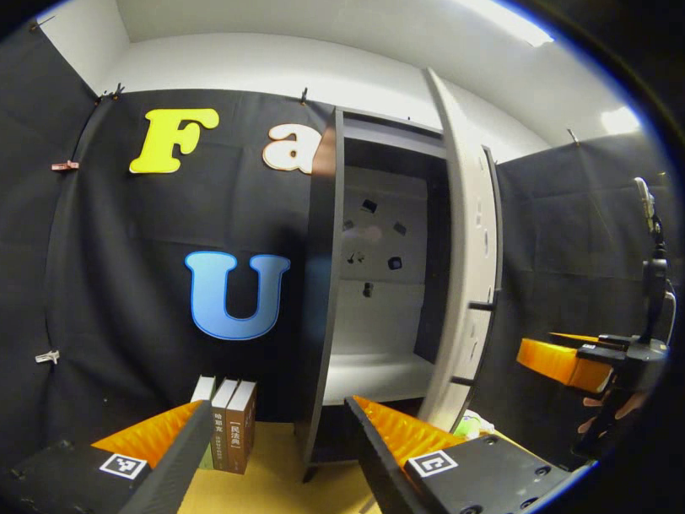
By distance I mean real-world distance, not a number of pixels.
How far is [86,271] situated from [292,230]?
68.6 centimetres

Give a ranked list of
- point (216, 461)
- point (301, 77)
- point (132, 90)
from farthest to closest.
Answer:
point (301, 77) > point (132, 90) > point (216, 461)

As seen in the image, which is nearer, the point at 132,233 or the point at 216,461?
the point at 216,461

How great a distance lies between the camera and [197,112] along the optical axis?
721 millimetres

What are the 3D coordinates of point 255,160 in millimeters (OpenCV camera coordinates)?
(-269, -367, 807)

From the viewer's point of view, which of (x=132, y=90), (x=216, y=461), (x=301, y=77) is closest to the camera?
(x=216, y=461)

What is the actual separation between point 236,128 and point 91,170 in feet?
1.72

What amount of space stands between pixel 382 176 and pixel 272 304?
57.5cm

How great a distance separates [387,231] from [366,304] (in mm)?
251

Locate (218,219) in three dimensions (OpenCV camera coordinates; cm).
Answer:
(-37.5, -13.9, 75.6)

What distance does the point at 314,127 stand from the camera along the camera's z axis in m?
0.90

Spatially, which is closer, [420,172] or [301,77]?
[420,172]

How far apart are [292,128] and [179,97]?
452mm

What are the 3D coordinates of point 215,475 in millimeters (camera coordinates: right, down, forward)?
(-253, 592, 381)

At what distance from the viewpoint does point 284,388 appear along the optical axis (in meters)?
0.82

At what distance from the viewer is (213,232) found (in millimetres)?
749

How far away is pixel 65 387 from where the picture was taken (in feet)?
1.29

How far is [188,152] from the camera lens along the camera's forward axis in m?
0.71

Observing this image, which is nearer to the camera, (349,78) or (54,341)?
(54,341)

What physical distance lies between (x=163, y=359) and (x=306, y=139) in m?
0.99

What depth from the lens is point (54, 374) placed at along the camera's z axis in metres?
0.37

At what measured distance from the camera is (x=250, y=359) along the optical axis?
786 millimetres

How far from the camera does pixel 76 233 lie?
514mm
